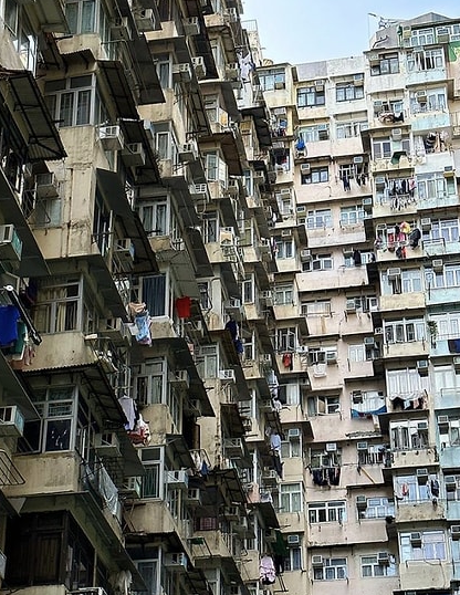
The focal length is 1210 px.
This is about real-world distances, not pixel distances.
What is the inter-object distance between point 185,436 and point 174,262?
3.62m

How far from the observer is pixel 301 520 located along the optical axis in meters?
34.9

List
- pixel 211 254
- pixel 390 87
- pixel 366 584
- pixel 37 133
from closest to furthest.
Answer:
pixel 37 133
pixel 211 254
pixel 366 584
pixel 390 87

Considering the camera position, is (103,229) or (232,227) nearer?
(103,229)

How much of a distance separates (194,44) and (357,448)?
47.9 feet

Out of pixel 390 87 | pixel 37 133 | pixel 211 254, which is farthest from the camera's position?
pixel 390 87

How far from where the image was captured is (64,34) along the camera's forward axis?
20.1 metres

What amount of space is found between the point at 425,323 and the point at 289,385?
4.64 meters

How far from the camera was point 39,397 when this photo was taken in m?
17.6

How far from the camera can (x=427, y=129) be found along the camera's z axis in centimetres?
4122

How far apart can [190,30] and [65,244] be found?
11418 millimetres

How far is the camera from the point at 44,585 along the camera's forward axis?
52.5 feet

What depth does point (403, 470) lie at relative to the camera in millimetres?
35180

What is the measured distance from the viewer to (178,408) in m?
23.5

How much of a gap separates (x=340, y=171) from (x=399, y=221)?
463 cm

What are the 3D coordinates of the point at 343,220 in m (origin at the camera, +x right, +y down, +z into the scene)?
(3.96, -2.68, 42.25)

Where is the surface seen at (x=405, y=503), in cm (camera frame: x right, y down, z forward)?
(504, 593, 3459)

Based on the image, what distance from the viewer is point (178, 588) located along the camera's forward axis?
2244 centimetres

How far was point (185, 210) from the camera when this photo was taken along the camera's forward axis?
81.3ft

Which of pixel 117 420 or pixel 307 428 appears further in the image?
pixel 307 428

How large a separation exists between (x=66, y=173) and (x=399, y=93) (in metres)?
25.8

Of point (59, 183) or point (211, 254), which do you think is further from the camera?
point (211, 254)

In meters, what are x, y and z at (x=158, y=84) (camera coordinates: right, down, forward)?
(-1.37, -4.07, 23.21)
